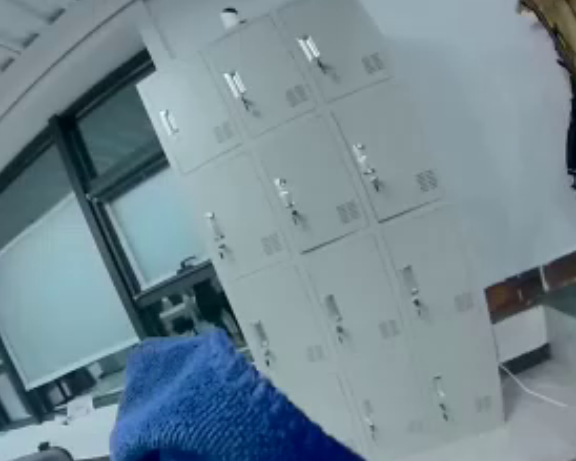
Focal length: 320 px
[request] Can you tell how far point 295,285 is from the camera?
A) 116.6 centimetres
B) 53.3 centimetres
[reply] A
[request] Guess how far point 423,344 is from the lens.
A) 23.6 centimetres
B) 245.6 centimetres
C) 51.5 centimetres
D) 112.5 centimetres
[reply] D
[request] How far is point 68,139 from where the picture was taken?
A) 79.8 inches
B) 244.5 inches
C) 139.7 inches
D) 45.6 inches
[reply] A
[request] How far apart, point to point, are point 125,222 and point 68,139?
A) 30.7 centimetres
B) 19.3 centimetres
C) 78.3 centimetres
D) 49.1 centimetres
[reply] C
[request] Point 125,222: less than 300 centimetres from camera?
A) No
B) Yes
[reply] B
